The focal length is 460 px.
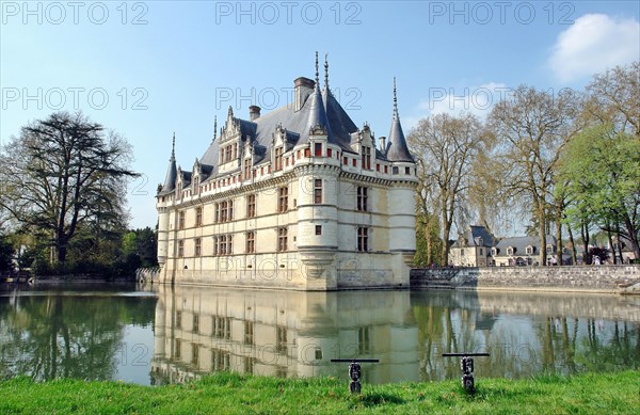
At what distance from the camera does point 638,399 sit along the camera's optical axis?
16.0 feet

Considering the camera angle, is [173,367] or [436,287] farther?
[436,287]

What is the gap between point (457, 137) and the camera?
3316cm

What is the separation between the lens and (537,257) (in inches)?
2474

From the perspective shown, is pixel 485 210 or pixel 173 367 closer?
pixel 173 367

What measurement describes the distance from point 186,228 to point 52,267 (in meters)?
12.0

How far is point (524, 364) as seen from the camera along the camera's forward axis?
7.34m

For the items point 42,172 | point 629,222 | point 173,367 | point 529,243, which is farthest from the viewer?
point 529,243

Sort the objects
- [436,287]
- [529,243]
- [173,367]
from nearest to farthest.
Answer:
[173,367], [436,287], [529,243]

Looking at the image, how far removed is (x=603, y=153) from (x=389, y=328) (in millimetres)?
20405

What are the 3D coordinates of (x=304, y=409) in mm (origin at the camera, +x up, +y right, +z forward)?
(-2106, -162, 4801)

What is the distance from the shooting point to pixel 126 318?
14148 mm

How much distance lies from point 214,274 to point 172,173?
42.6ft

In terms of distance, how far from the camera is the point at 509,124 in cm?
3000

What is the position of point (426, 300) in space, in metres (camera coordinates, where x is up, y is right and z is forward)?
(-4.14, 4.73, 20.50)

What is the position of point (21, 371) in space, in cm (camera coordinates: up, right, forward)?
(-255, -463, 714)

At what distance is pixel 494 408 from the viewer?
15.5 feet

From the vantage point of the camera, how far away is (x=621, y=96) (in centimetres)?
2670

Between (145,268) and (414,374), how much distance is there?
43570 millimetres

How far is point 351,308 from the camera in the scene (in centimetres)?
1609

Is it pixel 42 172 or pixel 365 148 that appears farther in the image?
pixel 42 172

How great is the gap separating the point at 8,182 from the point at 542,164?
1573 inches

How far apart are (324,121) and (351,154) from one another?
2.59m
